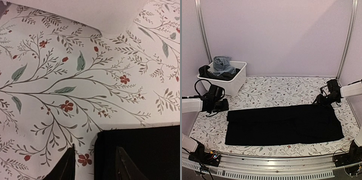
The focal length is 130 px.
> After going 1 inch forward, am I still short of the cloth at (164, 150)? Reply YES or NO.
YES
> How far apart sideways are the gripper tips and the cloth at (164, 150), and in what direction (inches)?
right by 4.2 inches
